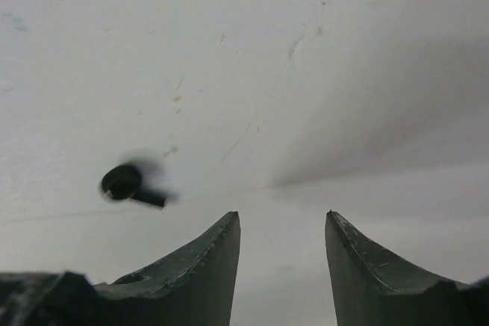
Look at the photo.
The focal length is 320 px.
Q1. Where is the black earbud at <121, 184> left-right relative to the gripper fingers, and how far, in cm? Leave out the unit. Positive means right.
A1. -7

